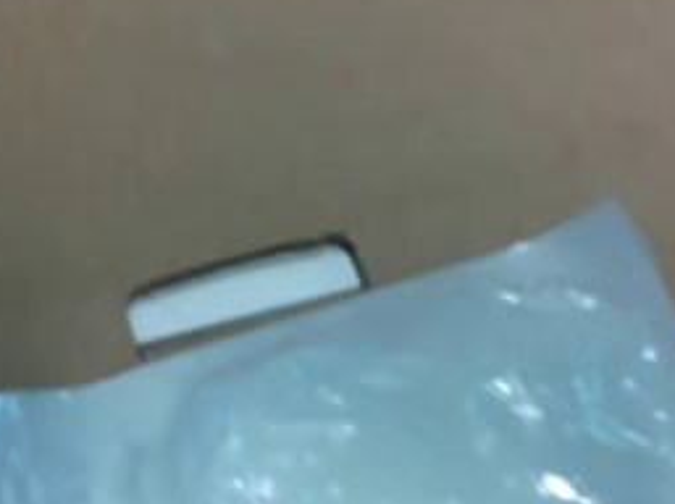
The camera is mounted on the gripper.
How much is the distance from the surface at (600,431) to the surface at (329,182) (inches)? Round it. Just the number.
2
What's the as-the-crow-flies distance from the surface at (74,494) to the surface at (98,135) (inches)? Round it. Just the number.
2
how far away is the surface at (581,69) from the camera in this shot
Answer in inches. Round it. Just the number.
8
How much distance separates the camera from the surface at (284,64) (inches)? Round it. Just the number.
8
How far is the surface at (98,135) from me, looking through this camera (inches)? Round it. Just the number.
7
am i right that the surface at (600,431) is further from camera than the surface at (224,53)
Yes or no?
No.
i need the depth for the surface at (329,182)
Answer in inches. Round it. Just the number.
7
